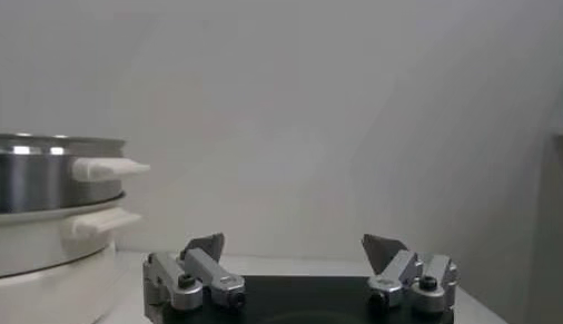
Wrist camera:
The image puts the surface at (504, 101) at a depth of 743 mm.
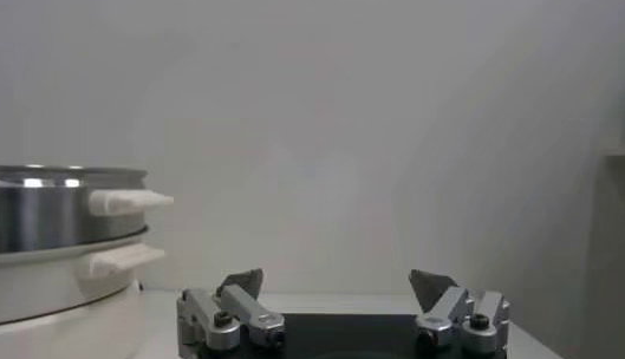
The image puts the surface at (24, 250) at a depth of 322 mm.
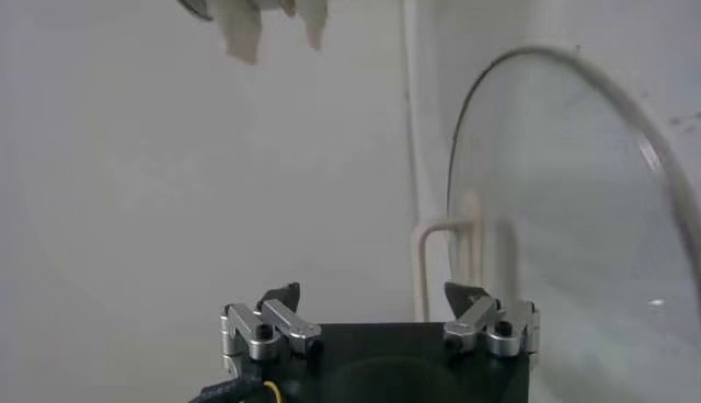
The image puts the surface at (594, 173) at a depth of 192 mm.
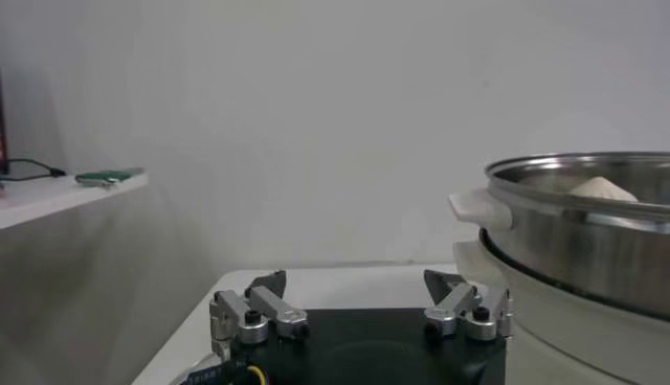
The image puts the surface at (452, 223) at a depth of 645 mm.
